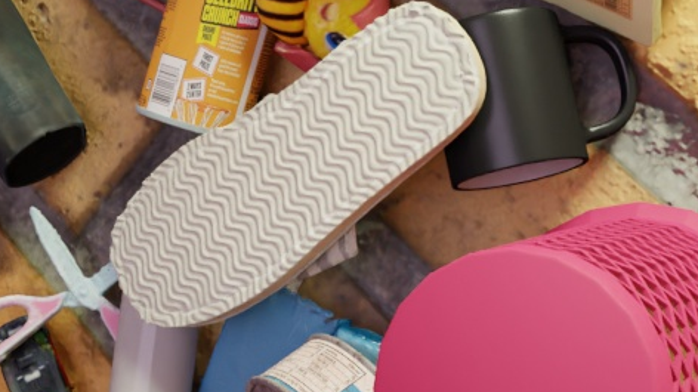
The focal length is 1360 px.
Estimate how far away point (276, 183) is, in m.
0.77
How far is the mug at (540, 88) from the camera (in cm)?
77.2
